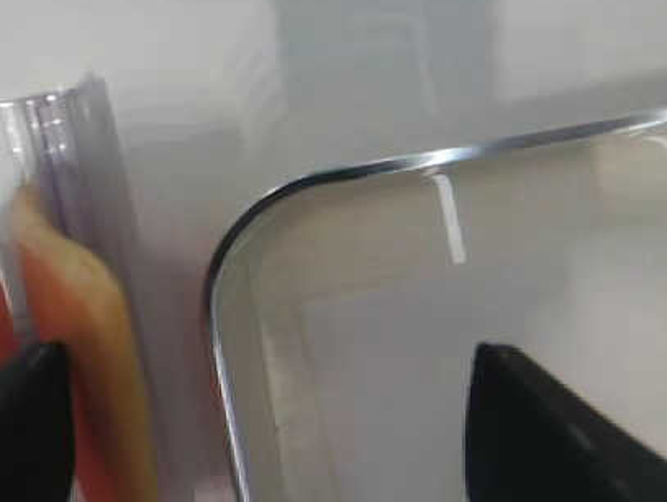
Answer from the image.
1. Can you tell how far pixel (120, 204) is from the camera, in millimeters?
~178 millimeters.
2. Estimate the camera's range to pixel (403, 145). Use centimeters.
~18.3 centimeters.
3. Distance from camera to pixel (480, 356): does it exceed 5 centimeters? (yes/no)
Yes.
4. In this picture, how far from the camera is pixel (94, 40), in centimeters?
~16.7 centimeters.
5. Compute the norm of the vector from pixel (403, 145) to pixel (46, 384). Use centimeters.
~10.4 centimeters.
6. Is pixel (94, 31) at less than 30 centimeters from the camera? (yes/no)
Yes.
